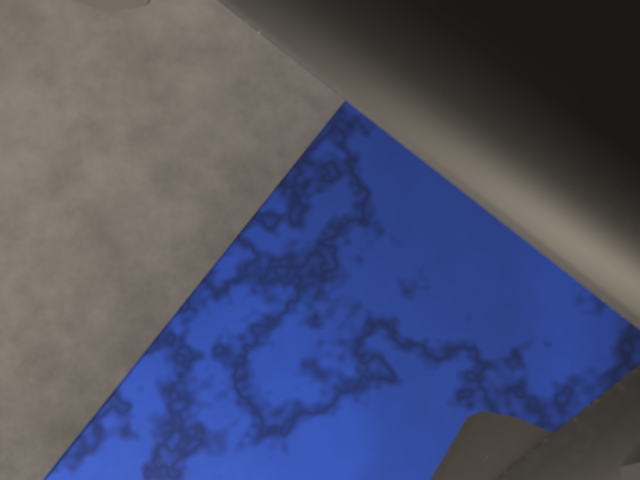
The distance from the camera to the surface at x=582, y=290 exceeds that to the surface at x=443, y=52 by 648 millimeters.
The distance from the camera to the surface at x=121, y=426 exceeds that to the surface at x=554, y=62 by 640 millimeters.
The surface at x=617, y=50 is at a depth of 322 millimeters.
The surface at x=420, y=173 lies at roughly 1021 millimeters from the camera.
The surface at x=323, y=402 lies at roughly 973 millimeters from the camera.
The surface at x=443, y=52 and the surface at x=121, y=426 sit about 651 millimeters from each other.
